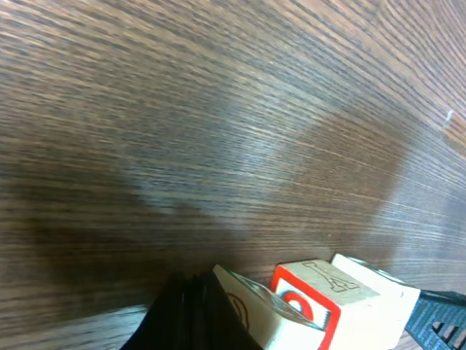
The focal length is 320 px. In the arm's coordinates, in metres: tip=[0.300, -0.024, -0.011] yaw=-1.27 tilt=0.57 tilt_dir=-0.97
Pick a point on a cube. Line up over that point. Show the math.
Cube: at (282, 331)
Spot straight below the gripper: (181, 276)
Offset right in the image ≈ 0.014 m
Offset up in the image ≈ -0.004 m
Image right, in the arm's axes = (cos(yaw), sin(yaw)) = (cos(-1.27), sin(-1.27)) = (0.296, -0.955)
Image up, in the arm's axes = (-sin(yaw), cos(yaw)) = (0.955, 0.296)
Move = offset right × image right + offset up × image up = 0.014 × (0.296, -0.955) + (-0.004) × (0.955, 0.296) = (0.000, -0.015) m
Goal = tip + move = (0.300, -0.024) + (0.000, -0.015) = (0.300, -0.039) m
Distance to move = √(0.000² + (-0.015)²) = 0.015 m
Lined up already (within 0.02 m)? 0.015 < 0.02, so yes
